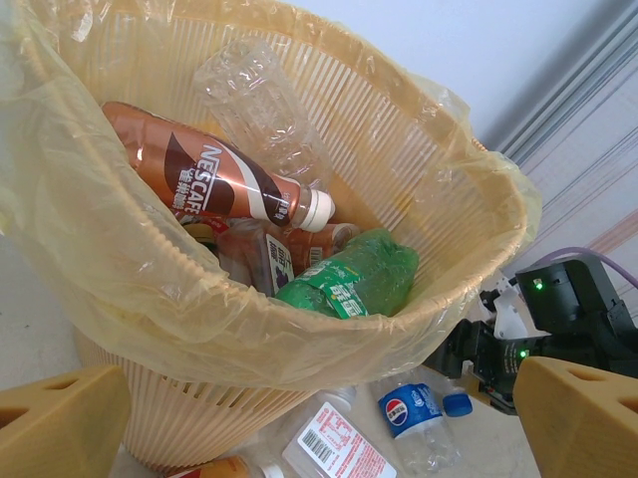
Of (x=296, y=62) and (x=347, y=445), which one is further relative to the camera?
(x=347, y=445)

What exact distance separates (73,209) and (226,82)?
20.1 cm

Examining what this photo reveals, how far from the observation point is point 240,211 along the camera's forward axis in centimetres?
27.1

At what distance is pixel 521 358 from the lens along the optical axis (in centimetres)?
38.1

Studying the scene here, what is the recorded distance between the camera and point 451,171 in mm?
278

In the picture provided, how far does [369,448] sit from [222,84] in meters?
0.344

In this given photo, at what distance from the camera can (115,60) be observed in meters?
0.232

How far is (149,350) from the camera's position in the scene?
0.455ft

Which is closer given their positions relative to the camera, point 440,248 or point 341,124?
point 440,248

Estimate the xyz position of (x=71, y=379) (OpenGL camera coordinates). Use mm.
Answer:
(-53, -31, -83)

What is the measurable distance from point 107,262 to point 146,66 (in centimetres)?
19.3

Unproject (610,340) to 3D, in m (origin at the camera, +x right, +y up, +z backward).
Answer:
(0.247, -0.087, -0.321)

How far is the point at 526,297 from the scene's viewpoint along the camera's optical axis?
37.0 centimetres

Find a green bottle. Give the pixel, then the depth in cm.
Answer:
[352, 282], 23.8 cm

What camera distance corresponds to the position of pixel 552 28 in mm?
674

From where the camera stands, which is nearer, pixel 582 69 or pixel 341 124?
pixel 341 124

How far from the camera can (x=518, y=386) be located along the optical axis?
91mm

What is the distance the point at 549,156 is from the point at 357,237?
64.7cm
